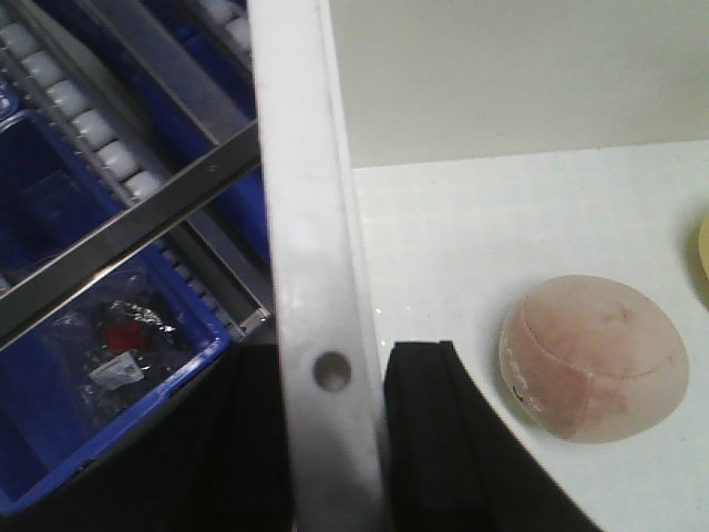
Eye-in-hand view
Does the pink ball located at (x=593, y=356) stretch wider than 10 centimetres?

Nope.

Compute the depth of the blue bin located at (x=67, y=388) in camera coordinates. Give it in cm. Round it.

85 centimetres.

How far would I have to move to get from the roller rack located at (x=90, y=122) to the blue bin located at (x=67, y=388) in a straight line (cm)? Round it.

53 centimetres.

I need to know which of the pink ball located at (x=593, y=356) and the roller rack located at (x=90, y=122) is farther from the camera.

The roller rack.

